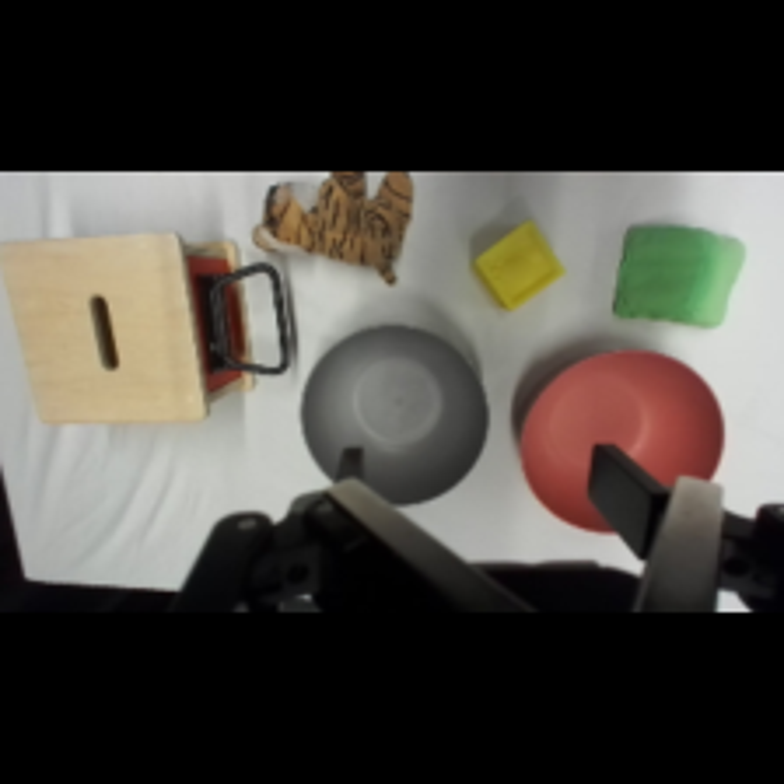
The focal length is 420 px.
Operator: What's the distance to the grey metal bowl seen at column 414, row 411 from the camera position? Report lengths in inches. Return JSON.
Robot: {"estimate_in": 17.5}
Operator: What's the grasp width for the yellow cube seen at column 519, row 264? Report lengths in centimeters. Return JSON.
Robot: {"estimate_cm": 5.6}
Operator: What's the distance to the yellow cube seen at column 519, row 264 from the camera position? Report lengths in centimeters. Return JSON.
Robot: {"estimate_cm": 35.9}
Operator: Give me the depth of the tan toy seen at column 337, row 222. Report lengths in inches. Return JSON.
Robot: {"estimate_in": 13.5}
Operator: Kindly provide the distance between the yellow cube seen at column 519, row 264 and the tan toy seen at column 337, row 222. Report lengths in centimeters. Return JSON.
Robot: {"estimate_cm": 15.6}
